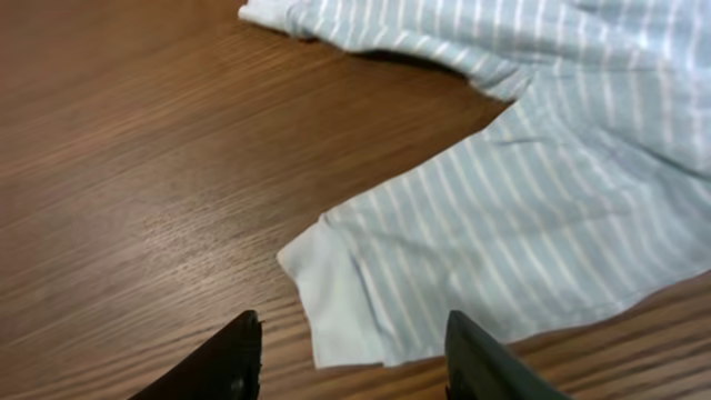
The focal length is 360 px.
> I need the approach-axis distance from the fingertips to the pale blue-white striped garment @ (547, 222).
0.087 meters
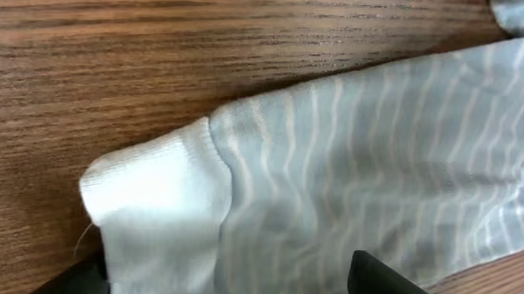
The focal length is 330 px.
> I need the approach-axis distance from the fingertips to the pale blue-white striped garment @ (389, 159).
0.038 meters
